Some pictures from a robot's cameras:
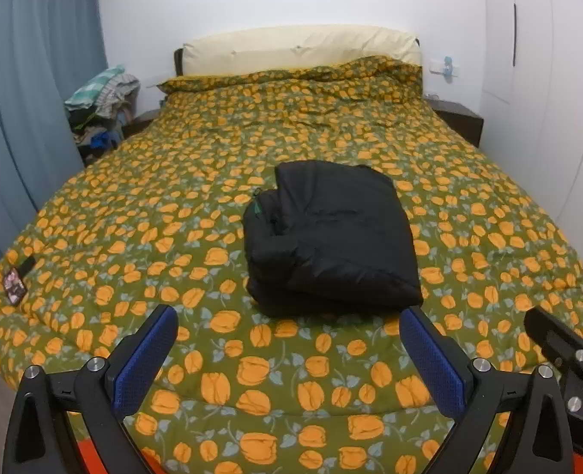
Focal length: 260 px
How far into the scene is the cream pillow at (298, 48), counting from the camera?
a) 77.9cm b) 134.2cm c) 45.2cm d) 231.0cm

b) 134.2cm

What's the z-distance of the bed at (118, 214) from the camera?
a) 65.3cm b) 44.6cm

a) 65.3cm

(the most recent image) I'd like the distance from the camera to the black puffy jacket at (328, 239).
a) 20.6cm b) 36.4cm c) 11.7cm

b) 36.4cm

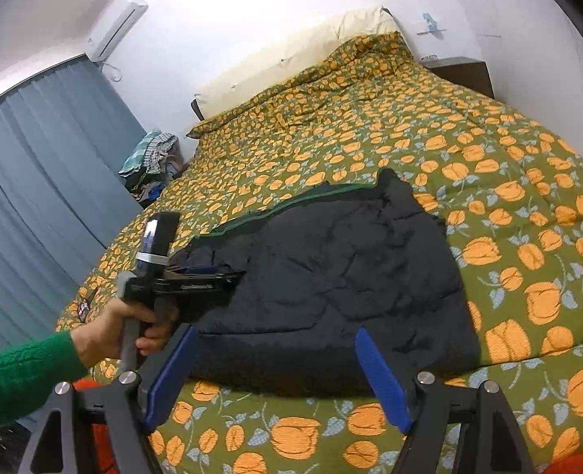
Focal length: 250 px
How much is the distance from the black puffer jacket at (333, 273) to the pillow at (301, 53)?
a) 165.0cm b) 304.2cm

a) 165.0cm

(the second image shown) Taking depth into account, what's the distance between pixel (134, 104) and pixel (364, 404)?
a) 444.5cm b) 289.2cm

b) 289.2cm

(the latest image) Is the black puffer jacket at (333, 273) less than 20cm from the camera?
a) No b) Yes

a) No

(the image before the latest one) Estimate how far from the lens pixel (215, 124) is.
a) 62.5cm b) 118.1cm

b) 118.1cm

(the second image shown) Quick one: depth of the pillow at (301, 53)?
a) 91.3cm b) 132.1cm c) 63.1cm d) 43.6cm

b) 132.1cm

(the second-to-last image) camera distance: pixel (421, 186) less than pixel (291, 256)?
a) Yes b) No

b) No

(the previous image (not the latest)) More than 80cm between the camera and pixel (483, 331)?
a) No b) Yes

a) No

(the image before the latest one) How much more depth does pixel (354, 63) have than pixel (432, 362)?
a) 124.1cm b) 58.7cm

a) 124.1cm

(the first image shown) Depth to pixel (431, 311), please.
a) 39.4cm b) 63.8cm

a) 39.4cm

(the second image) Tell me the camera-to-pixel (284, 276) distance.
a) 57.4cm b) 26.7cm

b) 26.7cm

